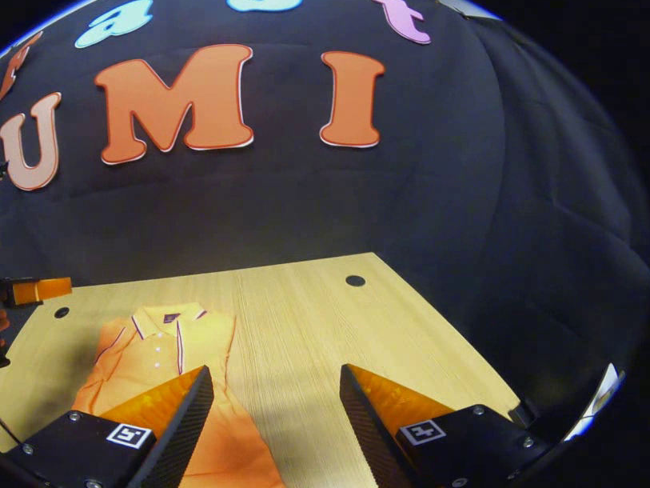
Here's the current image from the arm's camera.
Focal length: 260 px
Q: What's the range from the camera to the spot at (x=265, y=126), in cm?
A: Maybe 49.3 cm.
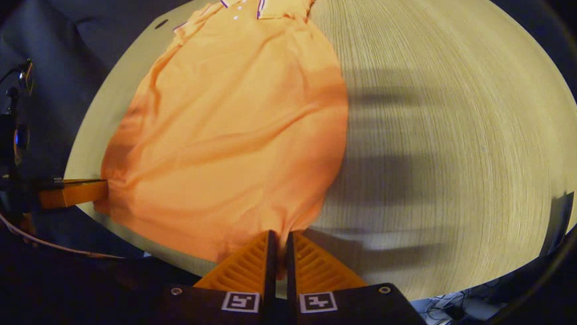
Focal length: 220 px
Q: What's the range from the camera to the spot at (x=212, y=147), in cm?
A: Maybe 17.5 cm.
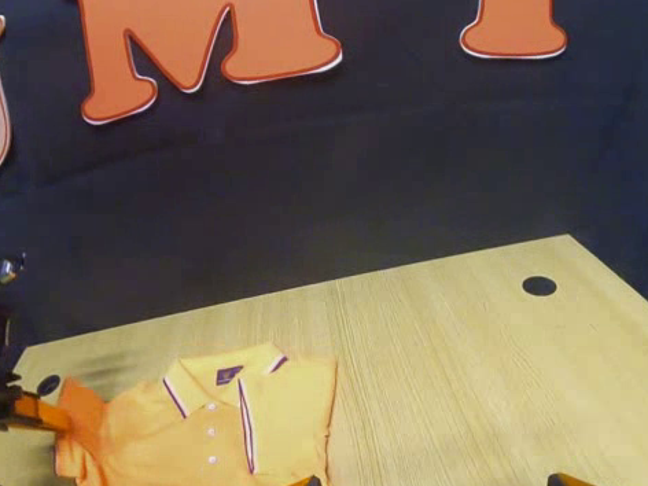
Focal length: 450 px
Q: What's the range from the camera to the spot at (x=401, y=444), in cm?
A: Maybe 39.1 cm.
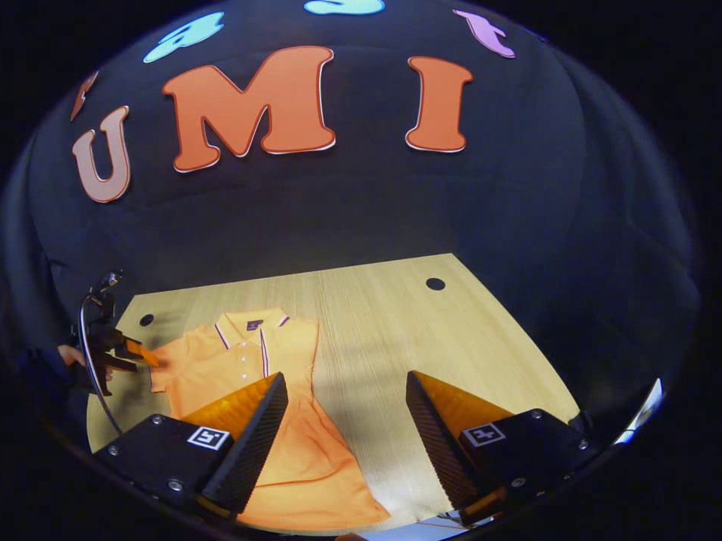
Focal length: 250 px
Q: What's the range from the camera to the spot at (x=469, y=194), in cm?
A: Maybe 57.8 cm.
